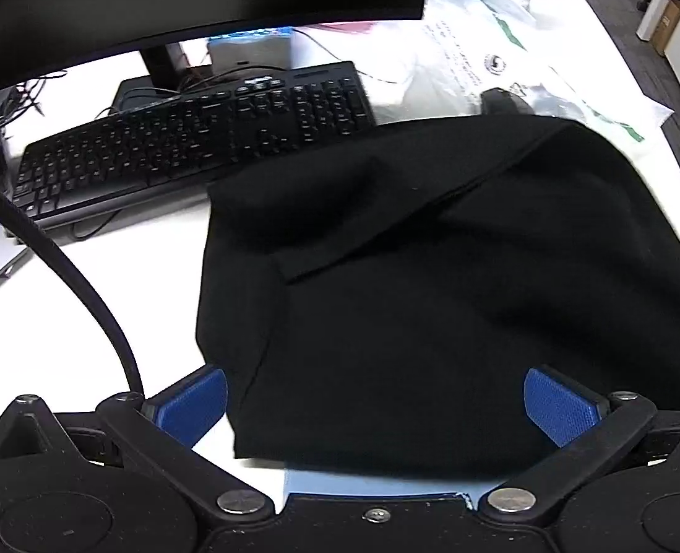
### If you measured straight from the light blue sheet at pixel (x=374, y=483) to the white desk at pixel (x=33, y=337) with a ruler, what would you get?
roughly 0.357 metres

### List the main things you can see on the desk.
Keyboard, monitor, cloth, plastic bag, cables

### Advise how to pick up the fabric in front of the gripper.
Pinch a fold or edge and lift slowly.

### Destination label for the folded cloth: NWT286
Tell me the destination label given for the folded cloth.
NWT286

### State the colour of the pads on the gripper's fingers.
The pads on the gripper's fingers are blue.

